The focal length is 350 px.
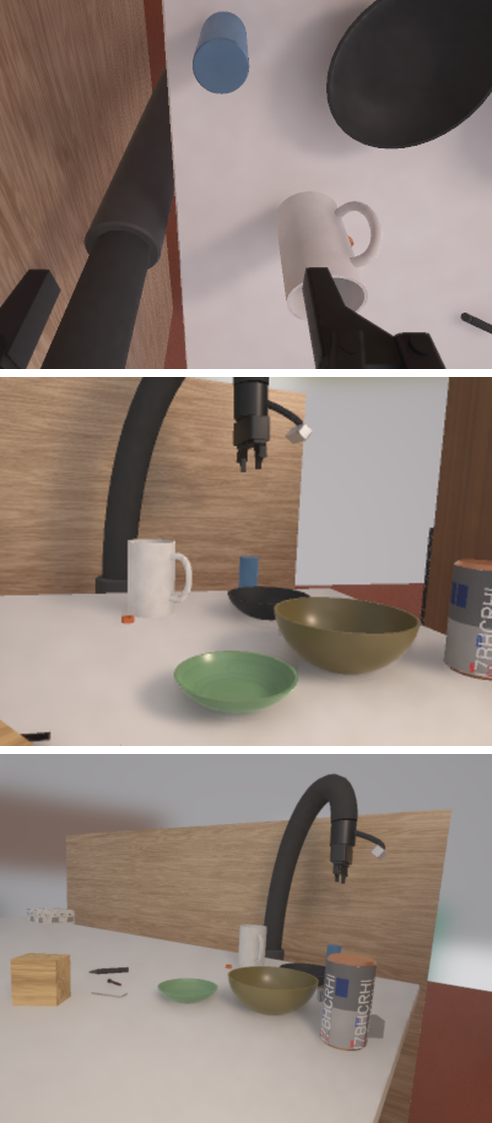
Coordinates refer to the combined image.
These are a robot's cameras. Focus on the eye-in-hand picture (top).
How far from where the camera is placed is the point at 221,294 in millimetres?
501

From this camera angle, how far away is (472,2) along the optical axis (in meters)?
0.26

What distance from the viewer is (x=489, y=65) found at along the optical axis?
28.5cm

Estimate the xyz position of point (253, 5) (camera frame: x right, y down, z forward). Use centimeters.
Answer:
(0.5, -14.0, 27.6)

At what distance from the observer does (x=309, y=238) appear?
337 mm

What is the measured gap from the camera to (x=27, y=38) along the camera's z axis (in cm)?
44.4

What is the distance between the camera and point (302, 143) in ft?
1.16

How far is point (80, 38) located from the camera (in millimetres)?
604

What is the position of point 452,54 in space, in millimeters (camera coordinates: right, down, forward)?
(168, -107, 298)

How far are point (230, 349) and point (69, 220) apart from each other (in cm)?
35.1

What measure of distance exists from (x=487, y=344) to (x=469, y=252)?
25.2 centimetres

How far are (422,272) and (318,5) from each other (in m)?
0.37

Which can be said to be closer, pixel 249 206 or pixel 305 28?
pixel 305 28

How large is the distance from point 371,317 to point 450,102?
13.90 inches

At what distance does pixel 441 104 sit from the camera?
0.32 m
